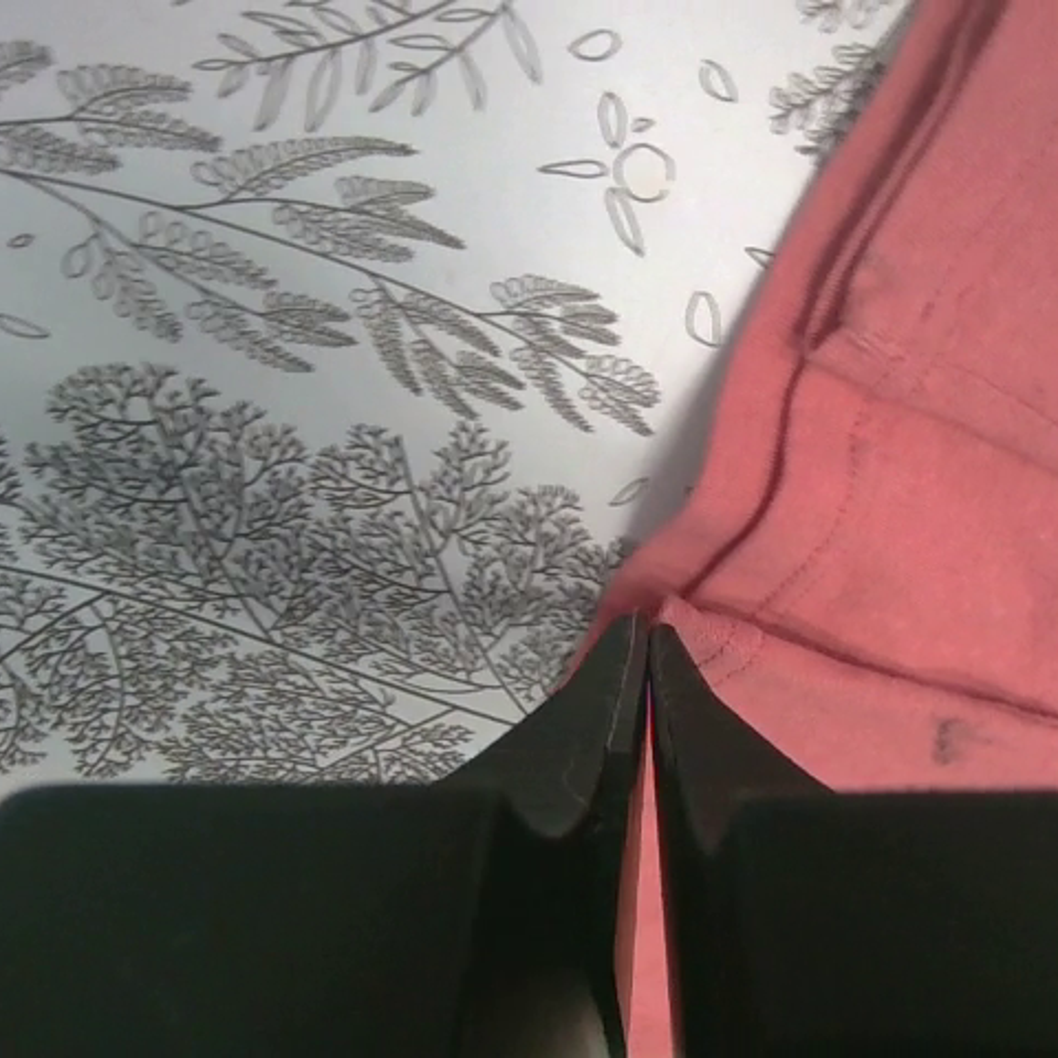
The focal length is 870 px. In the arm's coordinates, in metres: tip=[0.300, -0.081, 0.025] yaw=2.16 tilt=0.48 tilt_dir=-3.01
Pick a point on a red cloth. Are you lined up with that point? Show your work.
Red cloth: at (1028, 519)
Where the gripper would land: (633, 619)
Gap right in the image: about 0.079 m
Gap up in the image: about 0.011 m
Image right, in the arm's axes = (cos(yaw), sin(yaw)) = (cos(2.16), sin(2.16)) = (-0.556, 0.831)
Image up, in the arm's axes = (-sin(yaw), cos(yaw)) = (-0.831, -0.556)
Move = gap right * image right + gap up * image up = 0.079 * (-0.556, 0.831) + 0.011 * (-0.831, -0.556) = (-0.053, 0.060) m
Goal = tip + move = (0.300, -0.081) + (-0.053, 0.060) = (0.247, -0.021) m
Distance to move = sqrt((-0.053)^2 + 0.060^2) = 0.080 m
Lined up (within 0.02 m)? 0.080 >= 0.02, so no
